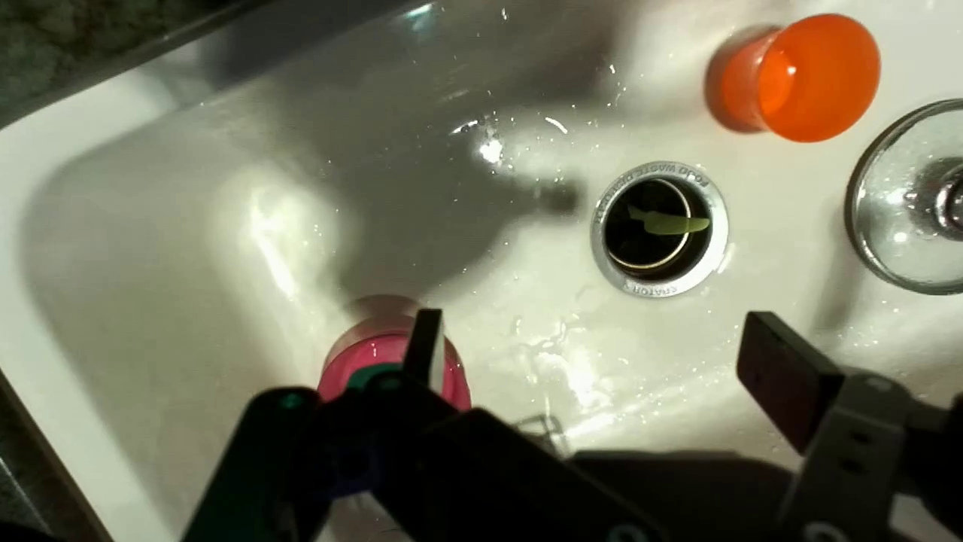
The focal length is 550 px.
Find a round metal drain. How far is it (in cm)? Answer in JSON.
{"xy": [606, 265], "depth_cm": 46.1}
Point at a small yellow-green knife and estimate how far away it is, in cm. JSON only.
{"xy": [669, 223], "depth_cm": 45.6}
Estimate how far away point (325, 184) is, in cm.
43.4
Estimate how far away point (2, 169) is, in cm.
31.1
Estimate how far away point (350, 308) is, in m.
0.458
